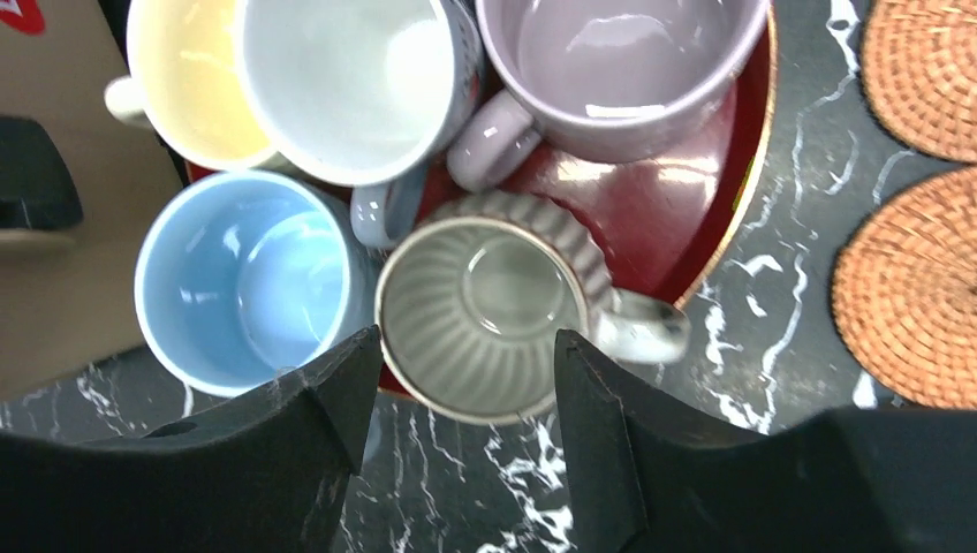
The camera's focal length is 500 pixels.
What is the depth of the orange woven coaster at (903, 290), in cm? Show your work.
Real span ~ 9.2 cm
Opposite edges: (904, 192), (904, 395)
Span in pixels = 395 - 192 = 203 px
Distance from the camera = focal length * real span / span in pixels = 500 * 9.2 / 203 = 22.7 cm
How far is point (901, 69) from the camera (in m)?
0.206
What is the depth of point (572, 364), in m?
0.118
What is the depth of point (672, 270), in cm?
24.4
